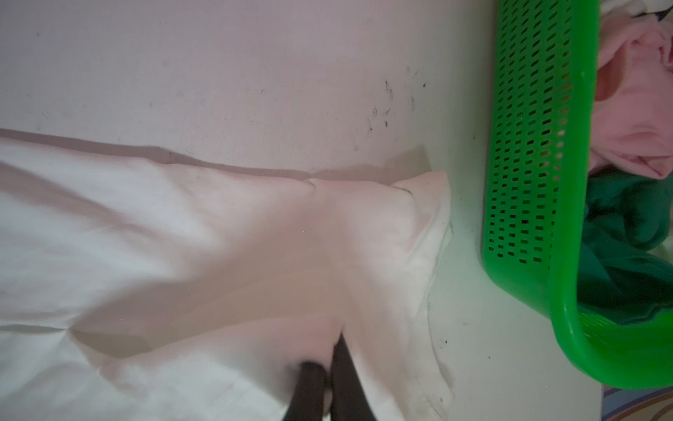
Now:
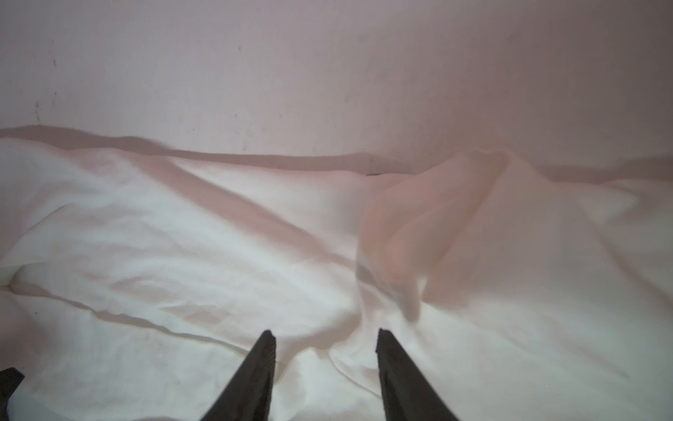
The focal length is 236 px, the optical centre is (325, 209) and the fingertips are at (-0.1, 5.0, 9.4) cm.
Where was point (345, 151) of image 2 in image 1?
[147, 143]
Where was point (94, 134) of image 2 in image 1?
out of view
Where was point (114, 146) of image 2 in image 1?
out of view
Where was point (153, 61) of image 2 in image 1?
out of view
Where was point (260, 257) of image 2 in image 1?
[48, 230]
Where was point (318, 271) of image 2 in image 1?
[113, 237]
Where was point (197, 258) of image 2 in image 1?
out of view
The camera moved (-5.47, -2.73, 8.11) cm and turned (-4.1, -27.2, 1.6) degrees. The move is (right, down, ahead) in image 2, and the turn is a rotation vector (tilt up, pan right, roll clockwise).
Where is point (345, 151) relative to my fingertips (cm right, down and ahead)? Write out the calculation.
Same point in image 1: (147, 143)
Lens distortion: small
Corrected for the turn = (147, 143) rotated by (4.1, 27.2, -1.6) degrees = (281, 142)
Shift in x = 281 − 345 = -64 px
Pixels from centre = 281 − 325 = -44 px
Depth = (focal length × move right − pixels from centre × move ahead) / shift = (236 × (-5.47) − (-44) × 8.11) / (-64) = (-1290.92 − (-356.84)) / (-64) = -934.08 / (-64) = 14.6 cm
Right of the camera ≈ 1.2 cm
Down from the camera ≈ -3.3 cm
From the fingertips = (right, down, depth) − fingertips = (1.2, -3.3, 14.6) − (-0.1, 5.0, 9.4) = (1.3, -8.3, 5.2) cm
Is that point where the fingertips would close? no
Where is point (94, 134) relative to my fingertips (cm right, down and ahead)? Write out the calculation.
Same point in image 1: out of view, so can't triangulate
Depth by eye ≈ 20.2 cm
Right of the camera ≈ -19.9 cm
Down from the camera ≈ -6.0 cm
From the fingertips = (right, down, depth) − fingertips = (-19.9, -6.0, 20.2) − (-0.1, 5.0, 9.4) = (-19.8, -11.0, 10.8) cm
Is that point where the fingertips would close? no
